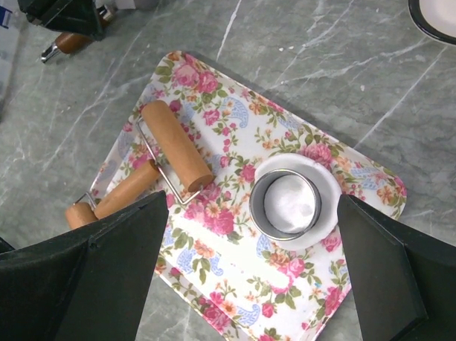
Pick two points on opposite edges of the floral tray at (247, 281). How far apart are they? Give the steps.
True size ≈ 21.3 cm
Edge pixels: (184, 299), (293, 115)
Apparent size = sqrt((293 - 184)^2 + (299 - 115)^2) = 214 px
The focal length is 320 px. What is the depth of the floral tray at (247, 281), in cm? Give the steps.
Distance = focal length * true size / apparent size = 320 * 21.3 / 214 = 31.9 cm
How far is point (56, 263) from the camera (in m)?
0.073
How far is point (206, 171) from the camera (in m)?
0.320
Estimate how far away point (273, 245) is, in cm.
31.0
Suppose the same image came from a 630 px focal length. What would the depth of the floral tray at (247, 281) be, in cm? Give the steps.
Distance = focal length * true size / apparent size = 630 * 21.3 / 214 = 62.7 cm
